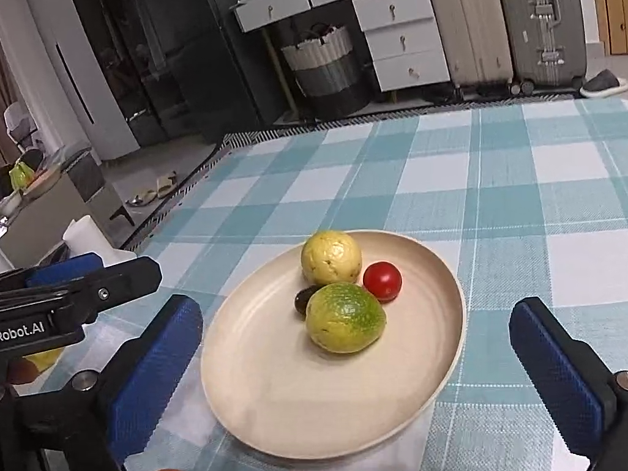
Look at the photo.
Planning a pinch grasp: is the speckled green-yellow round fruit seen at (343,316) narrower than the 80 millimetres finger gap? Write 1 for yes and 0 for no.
1
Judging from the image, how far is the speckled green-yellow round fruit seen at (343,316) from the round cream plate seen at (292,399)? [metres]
The distance is about 0.076 metres.
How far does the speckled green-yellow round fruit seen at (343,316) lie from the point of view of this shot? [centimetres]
Approximately 23.8 centimetres.
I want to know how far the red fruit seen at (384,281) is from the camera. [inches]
Estimated at 11.0 inches.
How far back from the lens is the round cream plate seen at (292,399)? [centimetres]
Around 23.8 centimetres.
